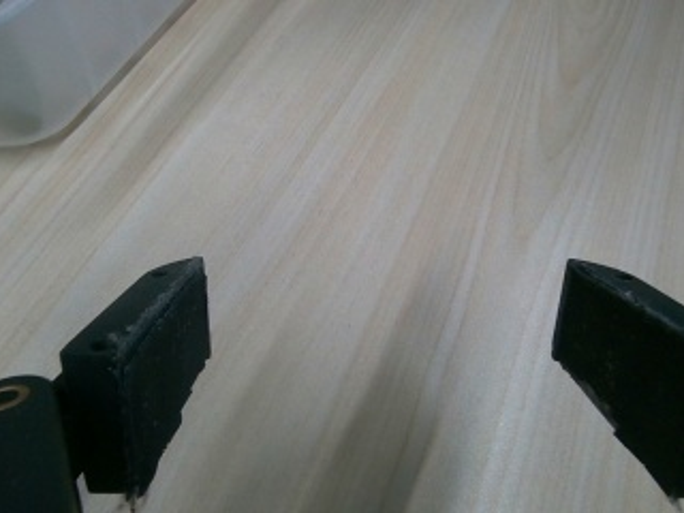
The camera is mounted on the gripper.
(1) farther from camera: the spot at column 276, row 464 or the spot at column 486, row 219?
A. the spot at column 486, row 219
B. the spot at column 276, row 464
Solution: A
(2) Could you work out the distance between the spot at column 405, row 428 and the spot at column 543, row 321?
A. 3.5 cm
B. 5.7 cm
C. 9.4 cm
D. 2.1 cm
Solution: B
(3) Checking: how far is the spot at column 281, row 430 from my camera right now?
A. 7.2 cm
B. 4.2 cm
C. 12.4 cm
D. 21.4 cm
Solution: C
